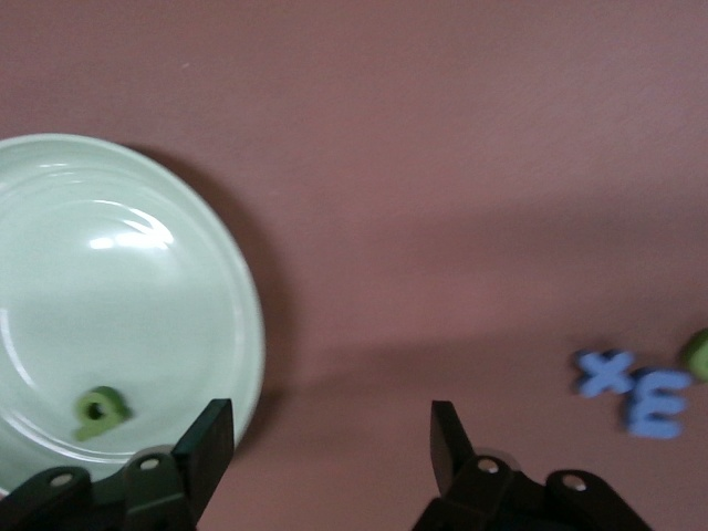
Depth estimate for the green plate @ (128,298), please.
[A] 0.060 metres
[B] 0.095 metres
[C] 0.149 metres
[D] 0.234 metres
D
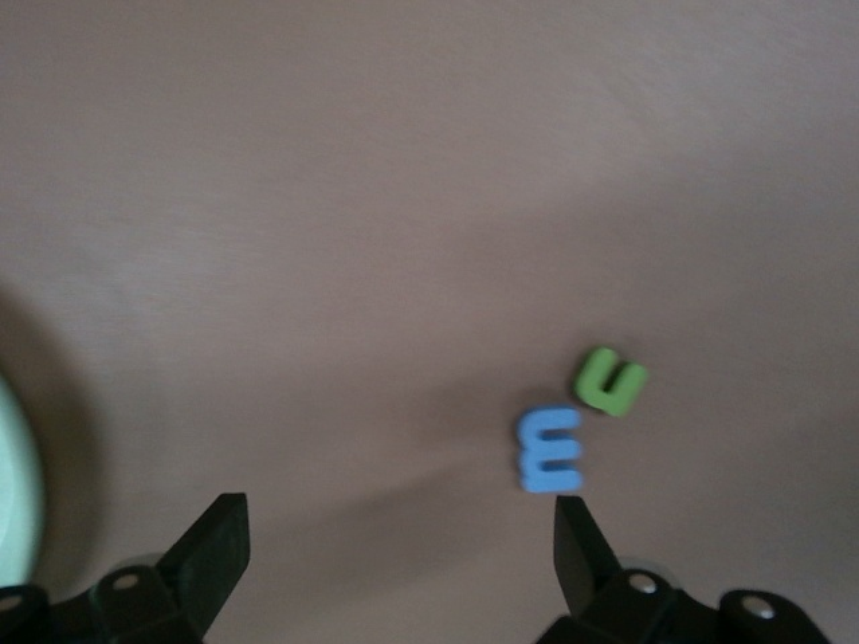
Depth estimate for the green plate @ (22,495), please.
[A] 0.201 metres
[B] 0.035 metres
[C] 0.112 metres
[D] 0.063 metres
A
